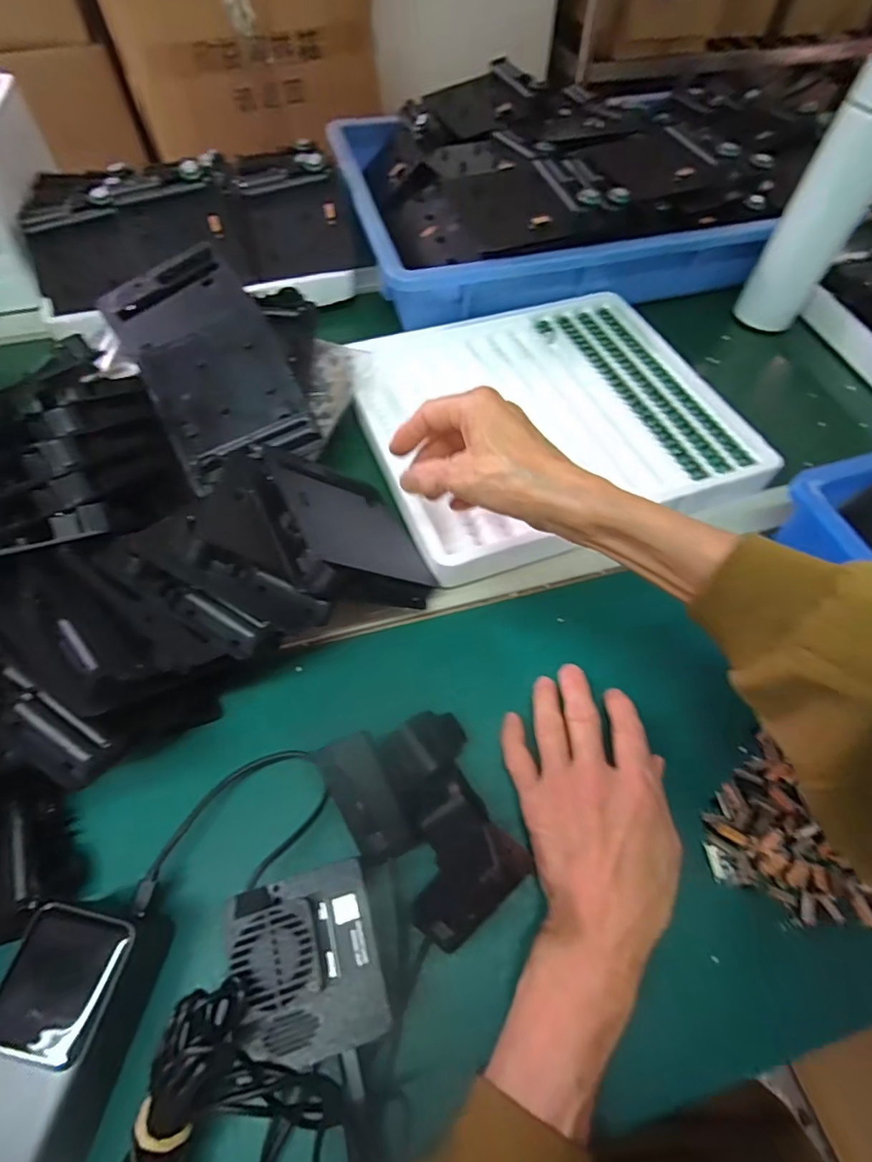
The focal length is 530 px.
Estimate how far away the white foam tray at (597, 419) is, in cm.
49.0
